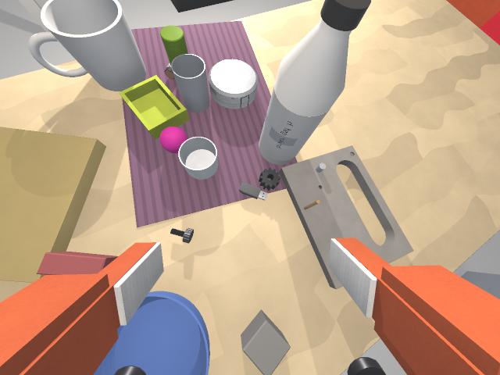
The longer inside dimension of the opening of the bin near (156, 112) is 3 in.
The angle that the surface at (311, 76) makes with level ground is 62 deg.
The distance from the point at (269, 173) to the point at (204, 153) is 4 in.
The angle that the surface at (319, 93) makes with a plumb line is 28 deg.
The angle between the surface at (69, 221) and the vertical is 0 deg.
